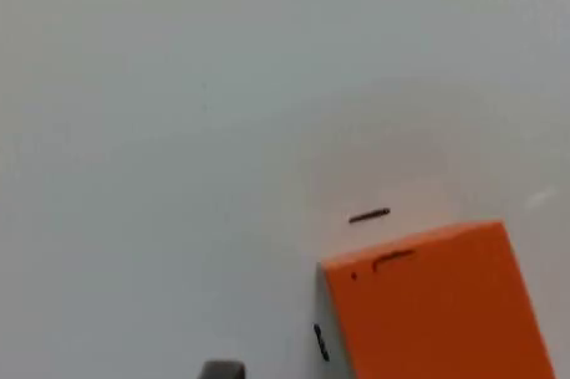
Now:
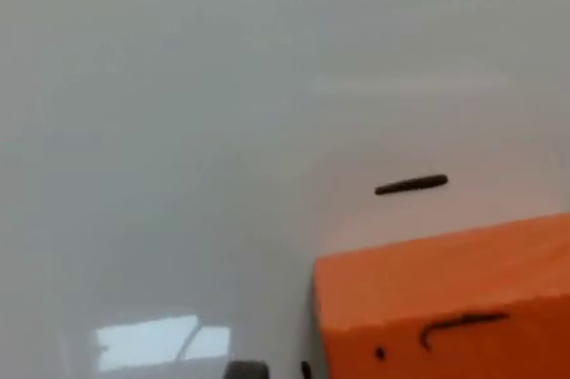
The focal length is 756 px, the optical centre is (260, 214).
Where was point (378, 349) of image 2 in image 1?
[353, 273]
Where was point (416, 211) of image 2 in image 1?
[373, 230]
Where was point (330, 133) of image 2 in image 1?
[319, 188]
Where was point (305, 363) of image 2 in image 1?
[316, 325]
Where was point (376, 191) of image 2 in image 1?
[349, 221]
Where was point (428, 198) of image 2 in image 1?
[379, 221]
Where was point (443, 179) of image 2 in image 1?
[387, 211]
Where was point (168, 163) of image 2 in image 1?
[227, 212]
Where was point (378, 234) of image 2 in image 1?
[352, 244]
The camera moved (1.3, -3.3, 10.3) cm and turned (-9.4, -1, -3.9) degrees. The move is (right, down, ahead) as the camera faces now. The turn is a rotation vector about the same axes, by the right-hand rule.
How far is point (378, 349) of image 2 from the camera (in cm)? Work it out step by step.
Same point in image 1: (353, 273)
Lens distortion: small
Without the rotation = (353, 273) rotated by (9.4, 1, 3.9) degrees = (366, 155)
Disparity in y = 155 - 349 = -194 px
Pixels from centre = 155 - 214 = -59 px
Depth = (focal length * move down - pixels from centre * move ahead) / disparity = (756 * (-3.3) - (-59) * 10.3) / (-194) = (-2494.8 - (-607.7)) / (-194) = -1887.1 / (-194) = 9.7 cm
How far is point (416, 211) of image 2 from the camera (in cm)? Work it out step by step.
Same point in image 1: (373, 230)
Lens distortion: small
Without the rotation = (373, 230) rotated by (9.4, 1, 3.9) degrees = (391, 113)
Disparity in y = 113 - 211 = -98 px
Pixels from centre = 113 - 214 = -101 px
Depth = (focal length * move down - pixels from centre * move ahead) / disparity = (756 * (-3.3) - (-101) * 10.3) / (-98) = (-2494.8 - (-1040.3)) / (-98) = -1454.5 / (-98) = 14.8 cm
